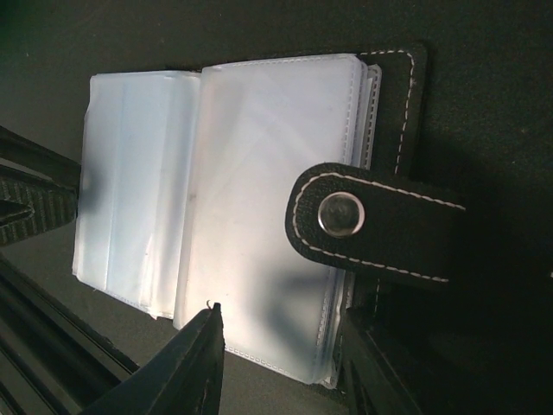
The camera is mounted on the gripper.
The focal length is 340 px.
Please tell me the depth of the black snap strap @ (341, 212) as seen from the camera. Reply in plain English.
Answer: The depth is 7.0 centimetres.
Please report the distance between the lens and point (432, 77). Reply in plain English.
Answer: Roughly 8.9 centimetres.
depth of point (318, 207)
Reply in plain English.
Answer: About 7.2 centimetres from the camera.
